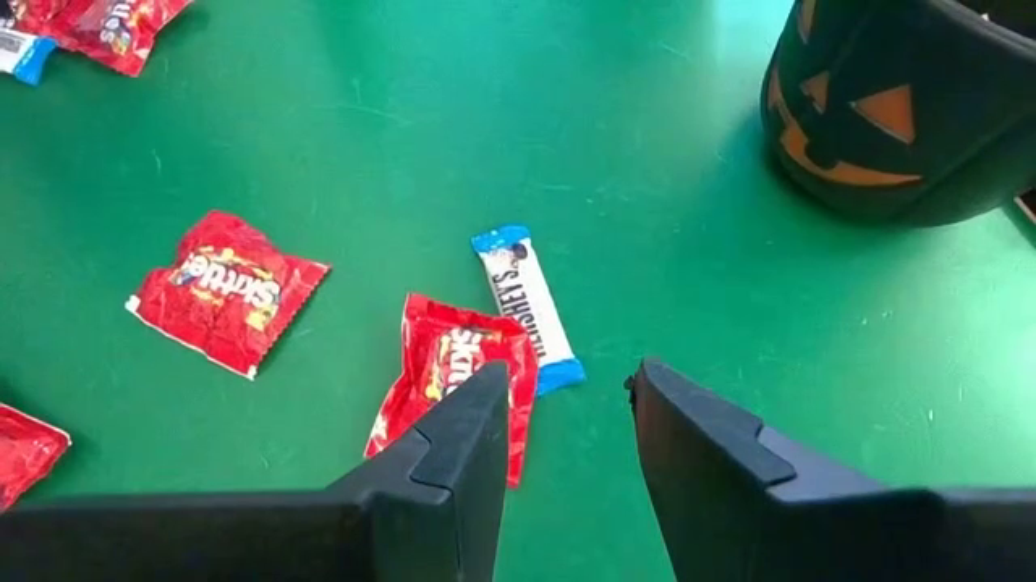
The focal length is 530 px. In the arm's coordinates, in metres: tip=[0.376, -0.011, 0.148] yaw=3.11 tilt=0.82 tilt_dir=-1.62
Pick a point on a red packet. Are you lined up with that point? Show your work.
Red packet: pixel (220, 299)
Going straight down, the gripper lands at: (544, 474)
Gap right in the picture ≈ -0.167 m
Gap up in the picture ≈ 0.084 m
Picture right, in the arm's axes = (cos(yaw), sin(yaw)) = (cos(3.11), sin(3.11)) = (-1.000, 0.032)
Picture up, in the arm's axes = (-sin(yaw), cos(yaw)) = (-0.032, -1.000)
Move = gap right × picture right + gap up × picture up = -0.167 × (-1.000, 0.032) + 0.084 × (-0.032, -1.000) = (0.164, -0.089) m
Goal = tip + move = (0.376, -0.011) + (0.164, -0.089) = (0.540, -0.100) m
Distance to move = √(0.164² + (-0.089)²) = 0.187 m
Lined up (within 0.02 m)? 0.187 ≥ 0.02, so no
